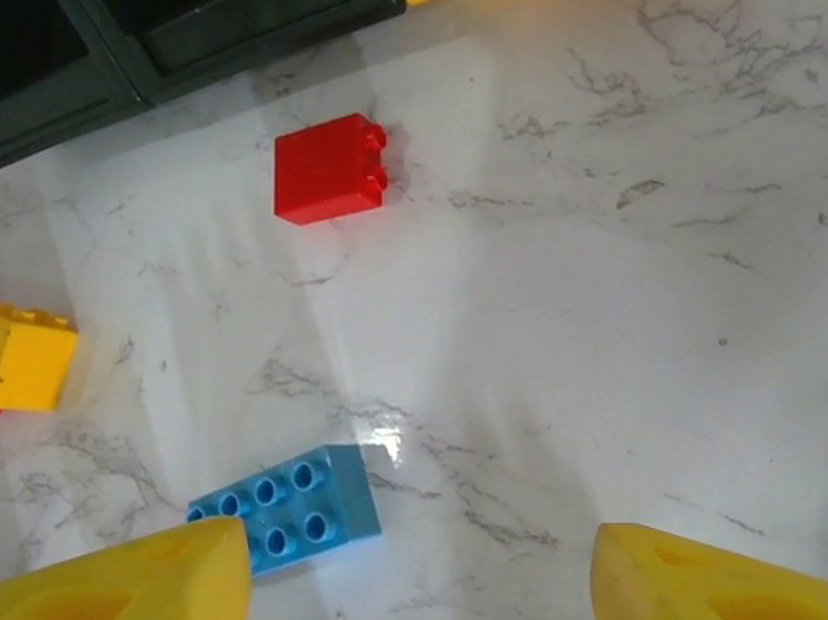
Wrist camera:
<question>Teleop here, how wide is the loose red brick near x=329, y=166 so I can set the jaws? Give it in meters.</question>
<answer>Approximately 0.042 m.</answer>
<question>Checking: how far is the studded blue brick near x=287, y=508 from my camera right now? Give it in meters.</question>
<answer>Approximately 0.213 m.</answer>
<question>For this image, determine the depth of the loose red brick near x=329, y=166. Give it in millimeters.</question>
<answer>Approximately 236 mm.</answer>
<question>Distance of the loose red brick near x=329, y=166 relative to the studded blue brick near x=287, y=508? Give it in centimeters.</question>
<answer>Approximately 11.8 cm.</answer>
